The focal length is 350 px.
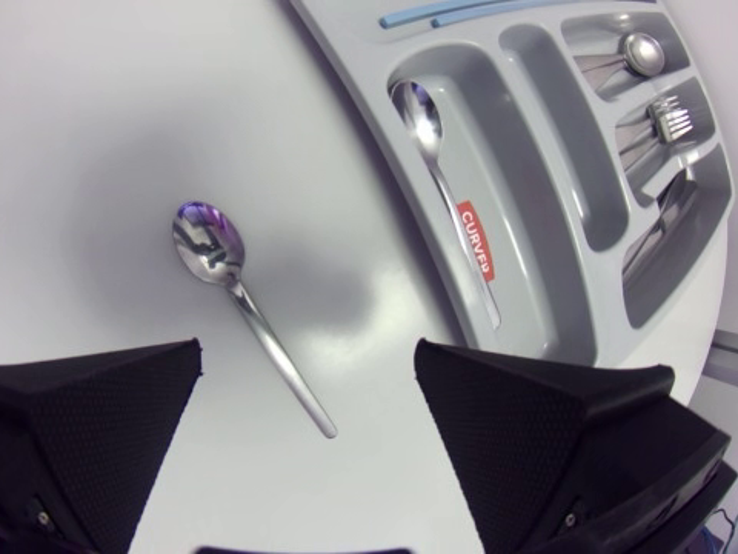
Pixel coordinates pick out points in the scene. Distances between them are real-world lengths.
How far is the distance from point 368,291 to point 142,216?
11.7cm

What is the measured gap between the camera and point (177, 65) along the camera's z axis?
136mm

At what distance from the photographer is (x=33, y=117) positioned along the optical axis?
0.115m

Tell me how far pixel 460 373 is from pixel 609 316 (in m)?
0.139

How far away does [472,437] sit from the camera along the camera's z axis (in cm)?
7.5

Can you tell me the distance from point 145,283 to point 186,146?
0.231 ft

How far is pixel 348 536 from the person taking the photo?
183 mm

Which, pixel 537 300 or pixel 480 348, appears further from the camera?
pixel 537 300

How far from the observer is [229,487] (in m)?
0.163

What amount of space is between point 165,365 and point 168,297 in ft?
0.295

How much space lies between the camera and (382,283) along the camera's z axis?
171 mm

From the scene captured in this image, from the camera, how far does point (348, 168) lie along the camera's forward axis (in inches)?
6.38

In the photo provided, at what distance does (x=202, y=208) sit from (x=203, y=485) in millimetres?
155

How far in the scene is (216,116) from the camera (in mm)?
145

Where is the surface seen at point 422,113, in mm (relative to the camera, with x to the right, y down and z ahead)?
(27, -75, 150)

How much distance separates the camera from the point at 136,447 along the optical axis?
0.188 ft

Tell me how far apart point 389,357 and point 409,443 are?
57 millimetres

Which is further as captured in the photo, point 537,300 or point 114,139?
point 537,300

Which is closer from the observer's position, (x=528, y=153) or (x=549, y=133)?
(x=528, y=153)

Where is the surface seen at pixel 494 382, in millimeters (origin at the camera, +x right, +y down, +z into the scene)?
(27, 22, 69)

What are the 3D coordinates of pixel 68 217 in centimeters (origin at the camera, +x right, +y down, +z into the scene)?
(-15.4, -3.0, 13.0)
